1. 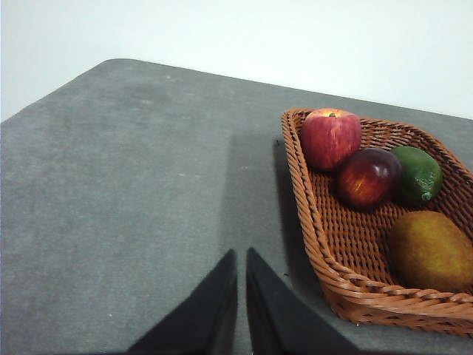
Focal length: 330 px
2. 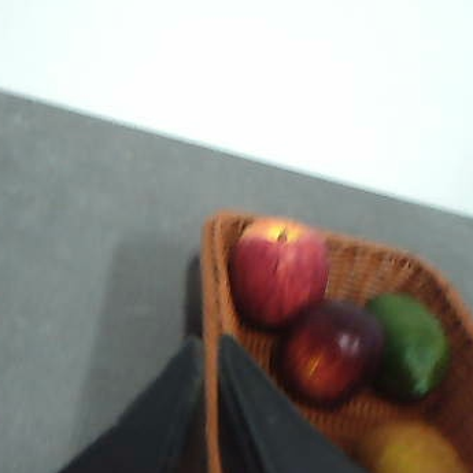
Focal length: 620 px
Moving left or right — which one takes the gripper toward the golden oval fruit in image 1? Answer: Right.
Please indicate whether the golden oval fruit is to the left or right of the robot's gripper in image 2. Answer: Right.
